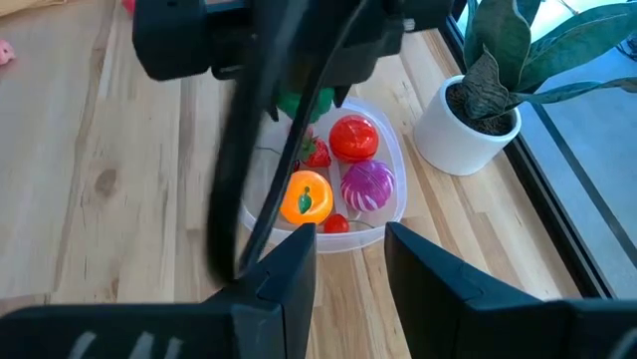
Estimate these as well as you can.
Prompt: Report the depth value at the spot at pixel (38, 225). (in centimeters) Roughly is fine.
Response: about 28 centimeters

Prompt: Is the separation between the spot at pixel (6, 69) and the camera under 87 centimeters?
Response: yes

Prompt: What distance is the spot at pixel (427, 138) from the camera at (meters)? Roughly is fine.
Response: about 0.39 meters

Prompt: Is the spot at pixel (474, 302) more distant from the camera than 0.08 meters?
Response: no

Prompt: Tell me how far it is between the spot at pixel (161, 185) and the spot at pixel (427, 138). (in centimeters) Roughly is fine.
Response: about 30 centimeters

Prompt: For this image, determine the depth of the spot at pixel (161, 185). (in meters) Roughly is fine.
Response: about 0.32 meters

